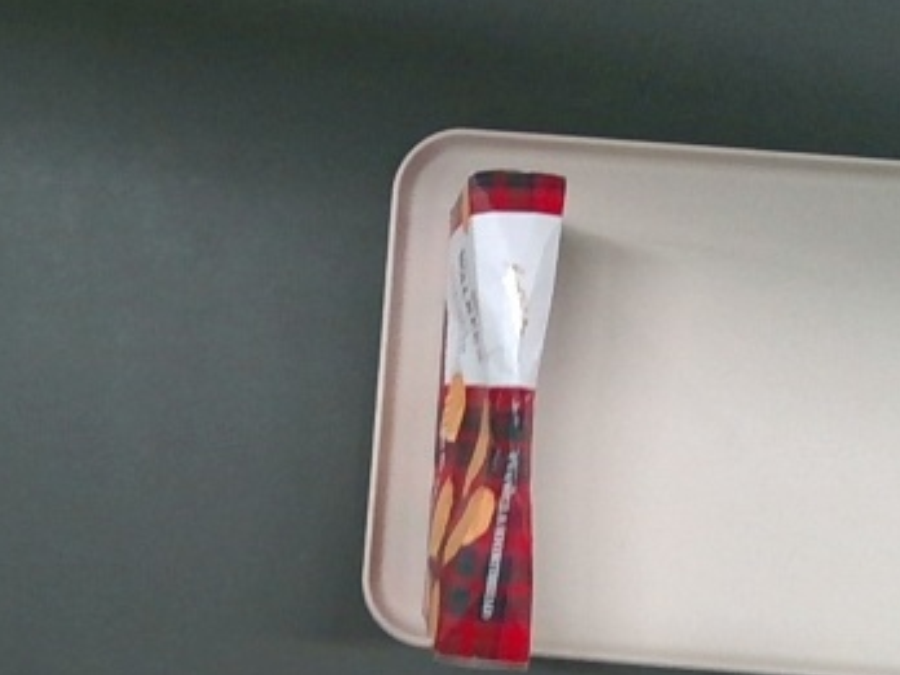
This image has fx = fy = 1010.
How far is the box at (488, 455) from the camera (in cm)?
42.4
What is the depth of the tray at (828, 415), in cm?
51.6
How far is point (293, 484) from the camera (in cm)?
52.8
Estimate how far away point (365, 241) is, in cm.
51.8
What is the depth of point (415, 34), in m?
0.51
